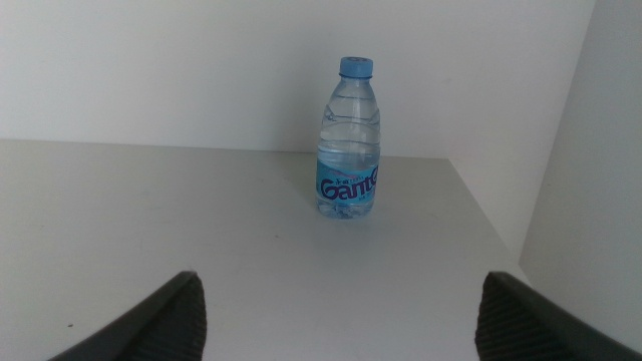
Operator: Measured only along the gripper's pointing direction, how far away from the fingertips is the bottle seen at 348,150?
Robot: 0.354 meters
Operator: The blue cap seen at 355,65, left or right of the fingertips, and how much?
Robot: 0.027 meters right
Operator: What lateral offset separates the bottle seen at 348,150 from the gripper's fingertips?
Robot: 0.021 meters right
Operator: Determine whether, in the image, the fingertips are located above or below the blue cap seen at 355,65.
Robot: below
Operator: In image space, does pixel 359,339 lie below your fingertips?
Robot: yes
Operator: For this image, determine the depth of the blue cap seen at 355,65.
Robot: 0.459 meters
